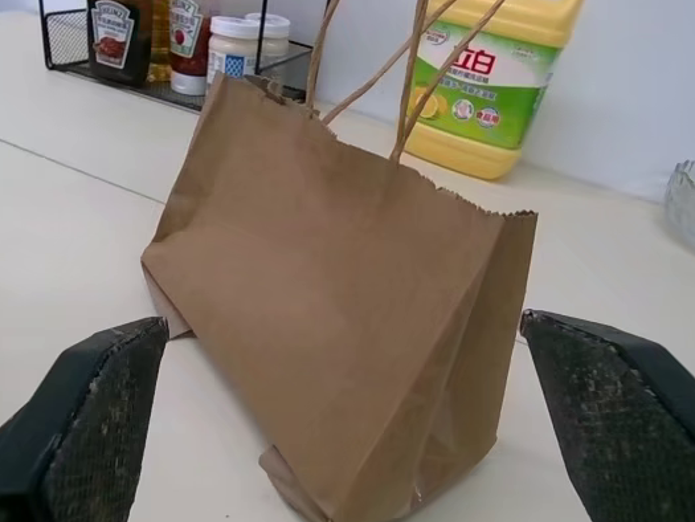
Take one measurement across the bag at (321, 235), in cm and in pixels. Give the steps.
True size ≈ 24.1 cm
Opposite edges: (212, 86), (482, 456)
Size in pixels = √((482 - 212)² + (456 - 86)²) = 458 px
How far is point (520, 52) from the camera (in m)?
0.537
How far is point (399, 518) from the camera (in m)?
0.224
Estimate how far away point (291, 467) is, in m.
0.219
